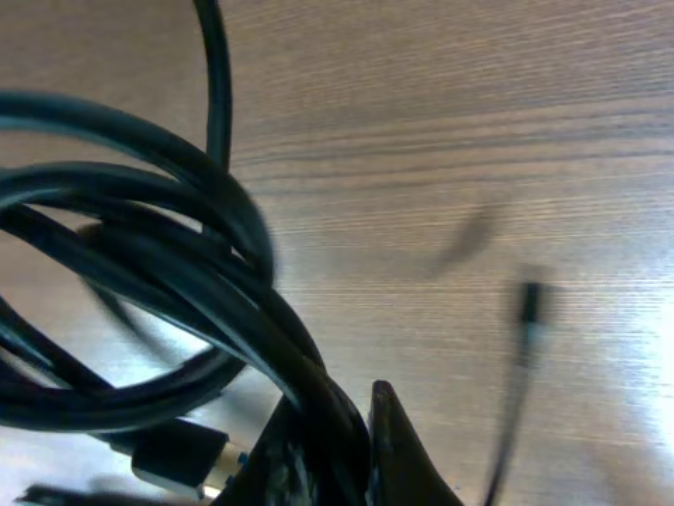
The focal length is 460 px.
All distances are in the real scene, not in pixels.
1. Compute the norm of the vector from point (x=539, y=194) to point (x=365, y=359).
Approximately 16.1 centimetres.
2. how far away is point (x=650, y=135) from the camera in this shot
Approximately 21.8 centimetres.
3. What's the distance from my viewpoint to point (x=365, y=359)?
Approximately 32.5 centimetres.
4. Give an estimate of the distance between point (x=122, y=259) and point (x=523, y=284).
Approximately 23.6 centimetres.
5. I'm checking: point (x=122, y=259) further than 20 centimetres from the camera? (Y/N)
N.
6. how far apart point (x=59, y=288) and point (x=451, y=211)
Approximately 35.2 centimetres.
